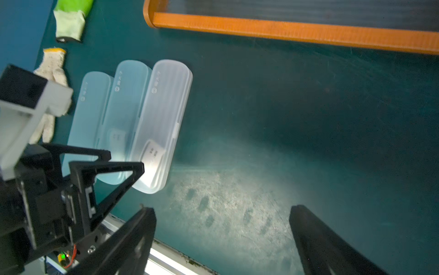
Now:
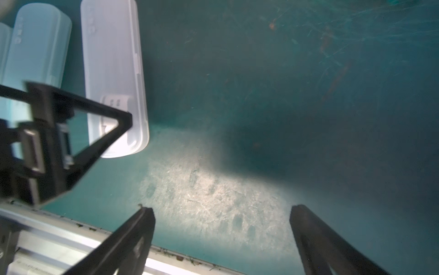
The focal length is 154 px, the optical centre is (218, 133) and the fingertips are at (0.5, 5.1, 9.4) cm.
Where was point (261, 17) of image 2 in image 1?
[318, 81]
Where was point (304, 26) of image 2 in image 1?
[360, 93]
